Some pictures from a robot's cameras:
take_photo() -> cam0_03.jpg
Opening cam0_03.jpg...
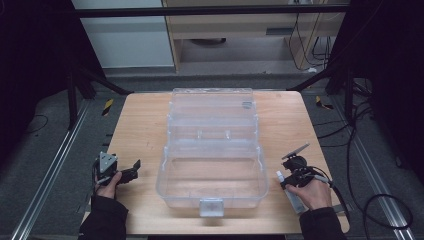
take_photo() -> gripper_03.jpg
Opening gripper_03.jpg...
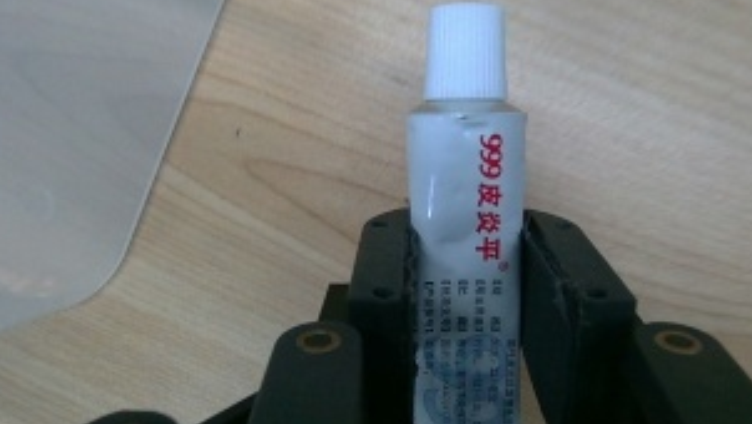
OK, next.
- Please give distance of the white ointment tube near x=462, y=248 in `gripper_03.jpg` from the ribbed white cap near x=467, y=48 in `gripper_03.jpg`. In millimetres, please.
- That's roughly 33 mm.
